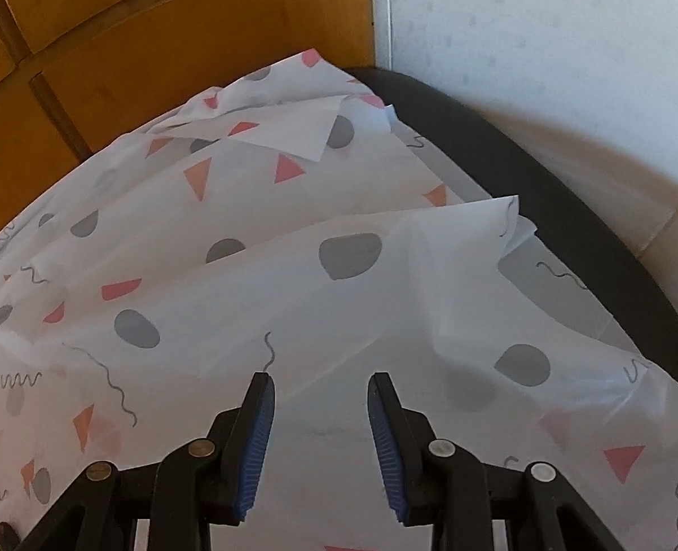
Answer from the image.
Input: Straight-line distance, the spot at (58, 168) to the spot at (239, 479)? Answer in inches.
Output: around 15 in
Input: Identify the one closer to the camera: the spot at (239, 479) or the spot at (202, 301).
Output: the spot at (239, 479)
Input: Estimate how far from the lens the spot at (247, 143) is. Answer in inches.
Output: around 10 in
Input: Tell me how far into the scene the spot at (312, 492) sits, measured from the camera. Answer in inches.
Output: around 6 in
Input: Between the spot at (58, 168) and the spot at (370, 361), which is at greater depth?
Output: the spot at (58, 168)
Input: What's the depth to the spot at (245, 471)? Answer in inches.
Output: around 3 in
